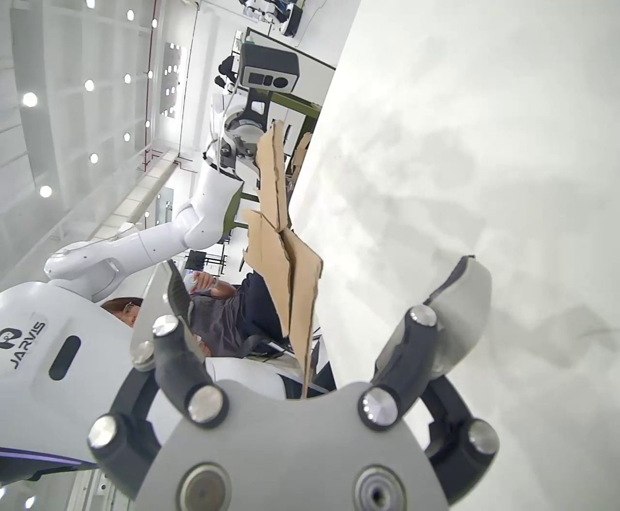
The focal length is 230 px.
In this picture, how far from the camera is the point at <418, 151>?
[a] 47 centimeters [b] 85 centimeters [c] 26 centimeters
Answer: [c]
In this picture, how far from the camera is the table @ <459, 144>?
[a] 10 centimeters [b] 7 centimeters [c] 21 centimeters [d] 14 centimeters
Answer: [c]
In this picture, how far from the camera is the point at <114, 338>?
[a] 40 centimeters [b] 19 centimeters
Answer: [a]
